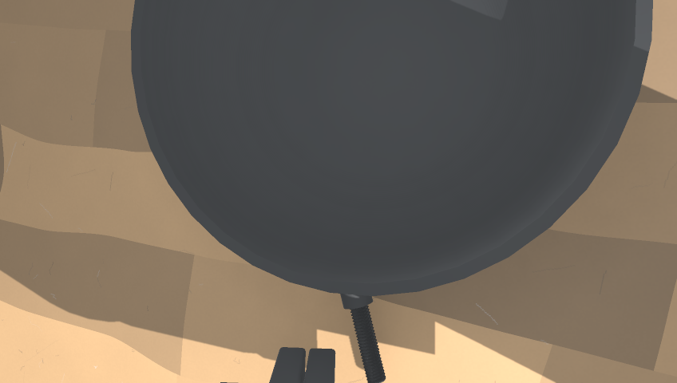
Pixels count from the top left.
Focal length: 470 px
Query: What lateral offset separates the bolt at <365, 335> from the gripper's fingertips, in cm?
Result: 1.8 cm to the right
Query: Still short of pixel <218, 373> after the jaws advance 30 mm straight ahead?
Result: no
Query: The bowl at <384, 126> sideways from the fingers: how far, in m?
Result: 0.023 m to the right
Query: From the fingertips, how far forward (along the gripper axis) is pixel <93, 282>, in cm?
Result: 3.5 cm
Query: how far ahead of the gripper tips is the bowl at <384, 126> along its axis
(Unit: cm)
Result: 0.8 cm
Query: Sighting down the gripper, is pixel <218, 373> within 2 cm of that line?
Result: no
